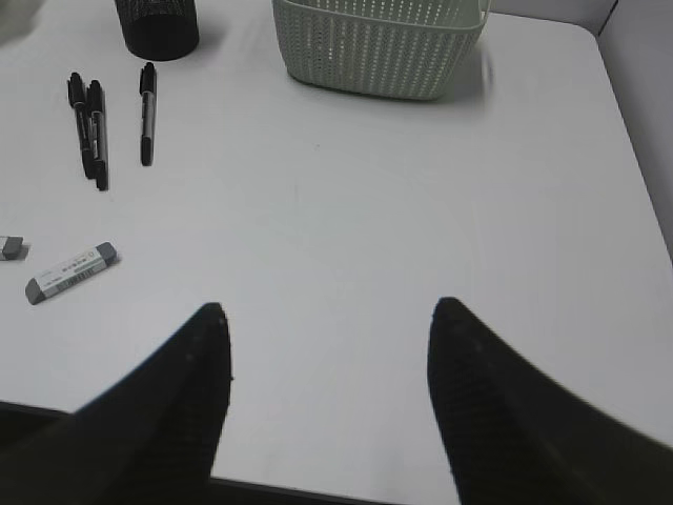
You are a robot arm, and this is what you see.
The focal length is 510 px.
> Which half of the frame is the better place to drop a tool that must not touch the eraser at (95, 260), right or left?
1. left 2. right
2.
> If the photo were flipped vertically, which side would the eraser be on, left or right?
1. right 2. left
2.
